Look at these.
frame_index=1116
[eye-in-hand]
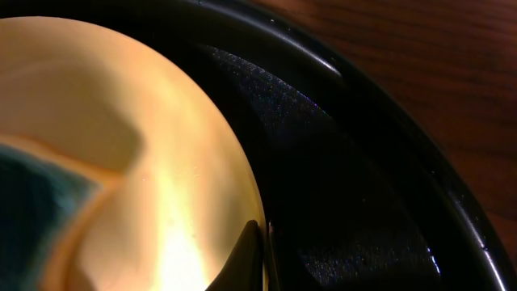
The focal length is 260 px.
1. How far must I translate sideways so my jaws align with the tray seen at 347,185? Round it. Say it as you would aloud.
Right four centimetres.
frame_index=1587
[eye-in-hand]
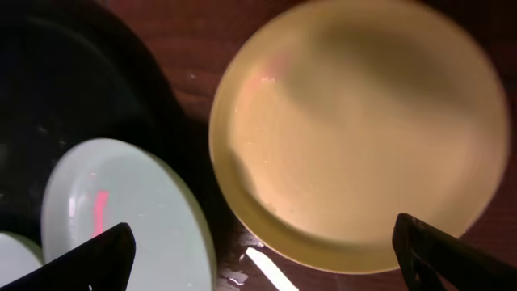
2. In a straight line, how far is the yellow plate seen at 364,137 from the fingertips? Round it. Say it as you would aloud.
Thirteen centimetres.
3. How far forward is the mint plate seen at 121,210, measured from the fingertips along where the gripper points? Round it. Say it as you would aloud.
Eleven centimetres.
